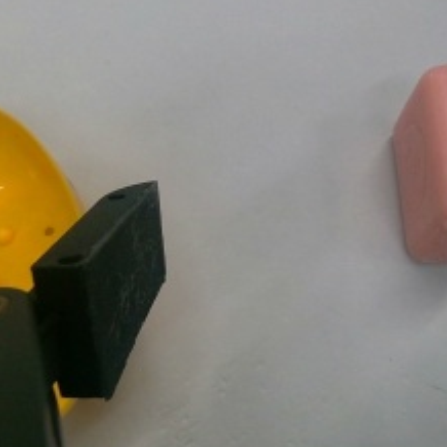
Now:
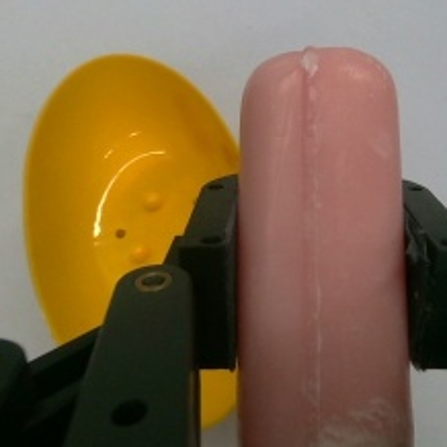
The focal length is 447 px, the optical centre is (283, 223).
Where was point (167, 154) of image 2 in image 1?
[15, 192]
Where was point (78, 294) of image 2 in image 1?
out of view
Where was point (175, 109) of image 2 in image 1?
[14, 147]
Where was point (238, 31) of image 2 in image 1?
[101, 68]
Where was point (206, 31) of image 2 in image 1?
[68, 71]
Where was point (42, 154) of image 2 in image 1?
out of view
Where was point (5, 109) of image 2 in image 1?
out of view
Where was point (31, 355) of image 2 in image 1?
out of view
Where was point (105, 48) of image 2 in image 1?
out of view
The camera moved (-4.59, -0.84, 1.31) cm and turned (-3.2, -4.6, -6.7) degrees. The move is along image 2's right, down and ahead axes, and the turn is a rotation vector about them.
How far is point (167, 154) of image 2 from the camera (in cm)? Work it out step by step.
Same point in image 1: (15, 192)
Lens distortion: small
Corrected for the turn = (15, 192) rotated by (3.2, 4.6, 6.7) degrees = (66, 141)
Parallax in x = 66 - 167 = -101 px
Pixels from centre = 66 - 283 = -217 px
Depth = (focal length × move right - pixels from centre × move ahead) / parallax = (447 × (-4.59) - (-217) × 1.31) / (-101) = (-2051.73 - (-284.27)) / (-101) = -1767.46 / (-101) = 17.5 cm
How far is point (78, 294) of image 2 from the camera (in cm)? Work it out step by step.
Same point in image 1: out of view, so can't triangulate
Depth ≈ 14.5 cm
